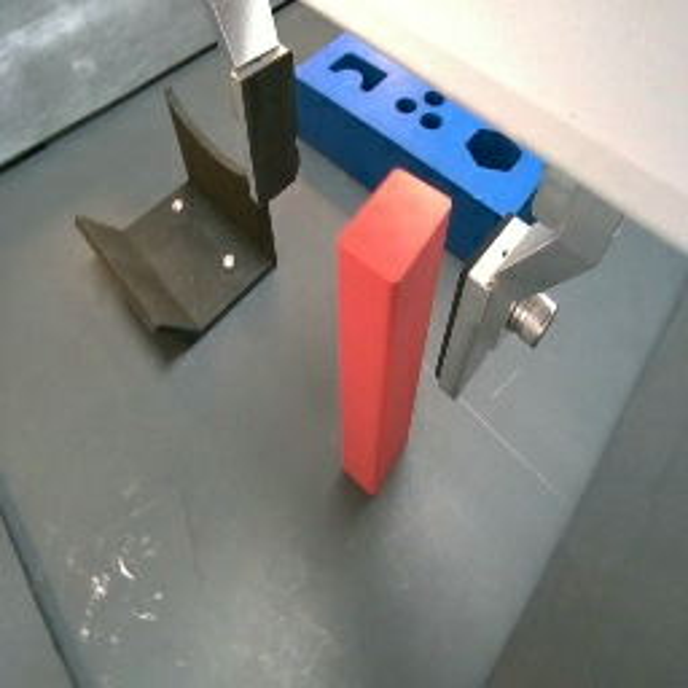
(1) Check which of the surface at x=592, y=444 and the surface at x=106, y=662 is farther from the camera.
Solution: the surface at x=592, y=444
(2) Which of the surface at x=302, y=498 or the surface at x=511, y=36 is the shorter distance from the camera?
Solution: the surface at x=511, y=36
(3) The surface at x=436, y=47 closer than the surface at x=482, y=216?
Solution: yes
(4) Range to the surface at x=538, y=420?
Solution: 283 mm
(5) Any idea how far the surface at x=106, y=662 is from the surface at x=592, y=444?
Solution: 310 mm
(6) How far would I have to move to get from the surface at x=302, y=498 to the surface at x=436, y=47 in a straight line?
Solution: 227 mm
